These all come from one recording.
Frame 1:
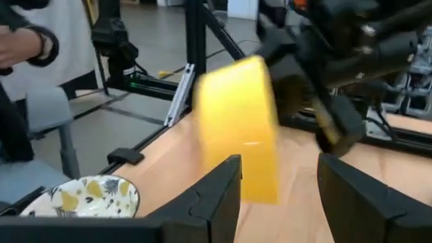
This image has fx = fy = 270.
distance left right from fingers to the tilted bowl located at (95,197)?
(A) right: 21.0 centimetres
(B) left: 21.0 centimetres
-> B
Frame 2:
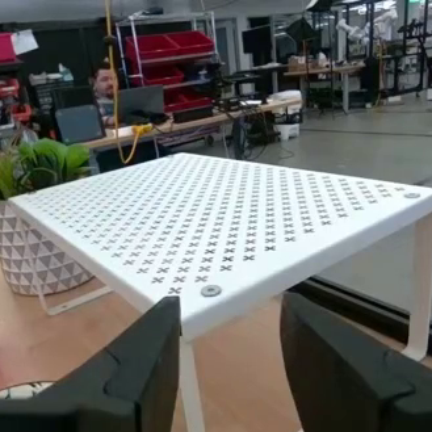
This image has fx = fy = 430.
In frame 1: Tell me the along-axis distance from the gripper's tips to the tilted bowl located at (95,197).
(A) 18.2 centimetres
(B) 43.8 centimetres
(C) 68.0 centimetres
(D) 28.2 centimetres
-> A
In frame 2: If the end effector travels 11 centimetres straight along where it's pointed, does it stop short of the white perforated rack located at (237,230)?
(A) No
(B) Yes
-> B
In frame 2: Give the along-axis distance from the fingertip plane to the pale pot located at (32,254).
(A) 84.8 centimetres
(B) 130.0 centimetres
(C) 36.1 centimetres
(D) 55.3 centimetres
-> C
